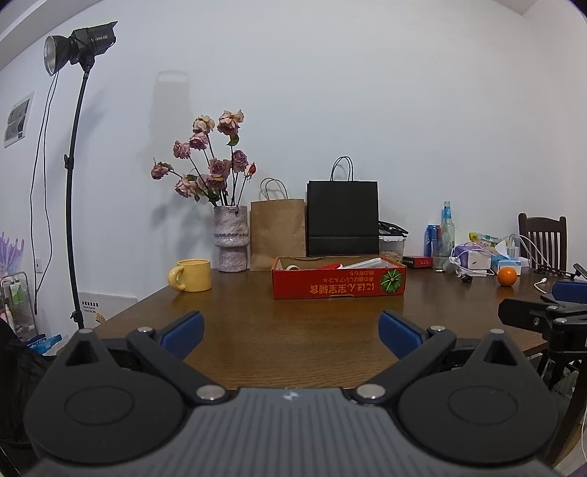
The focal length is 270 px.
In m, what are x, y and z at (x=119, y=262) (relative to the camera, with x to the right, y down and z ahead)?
(-0.821, 0.084, 1.110)

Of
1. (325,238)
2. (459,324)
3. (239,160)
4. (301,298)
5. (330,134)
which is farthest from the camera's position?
(330,134)

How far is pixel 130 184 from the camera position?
107.7 centimetres

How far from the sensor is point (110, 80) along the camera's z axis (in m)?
1.025

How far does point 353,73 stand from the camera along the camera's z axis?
101.1cm

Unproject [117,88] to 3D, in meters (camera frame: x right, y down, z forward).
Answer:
(-0.906, -0.813, 1.030)

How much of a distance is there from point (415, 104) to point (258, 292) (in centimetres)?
103.3

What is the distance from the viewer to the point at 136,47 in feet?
3.295

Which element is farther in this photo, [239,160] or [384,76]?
[384,76]

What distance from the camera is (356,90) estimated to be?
3.344 feet

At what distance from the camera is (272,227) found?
3.347 feet

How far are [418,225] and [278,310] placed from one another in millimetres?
780

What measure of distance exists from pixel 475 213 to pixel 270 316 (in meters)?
1.066

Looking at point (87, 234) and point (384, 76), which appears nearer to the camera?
point (384, 76)

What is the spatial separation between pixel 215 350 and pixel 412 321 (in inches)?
13.97

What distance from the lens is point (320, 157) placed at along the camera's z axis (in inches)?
41.39

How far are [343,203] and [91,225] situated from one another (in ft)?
3.908

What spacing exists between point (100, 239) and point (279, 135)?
98.3cm

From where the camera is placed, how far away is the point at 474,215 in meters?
1.054

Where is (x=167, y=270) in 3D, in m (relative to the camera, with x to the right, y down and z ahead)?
(-0.550, 0.110, 1.110)

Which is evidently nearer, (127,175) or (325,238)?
(325,238)

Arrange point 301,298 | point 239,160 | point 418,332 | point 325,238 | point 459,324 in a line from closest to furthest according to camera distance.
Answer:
1. point 418,332
2. point 459,324
3. point 301,298
4. point 239,160
5. point 325,238

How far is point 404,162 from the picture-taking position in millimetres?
1044
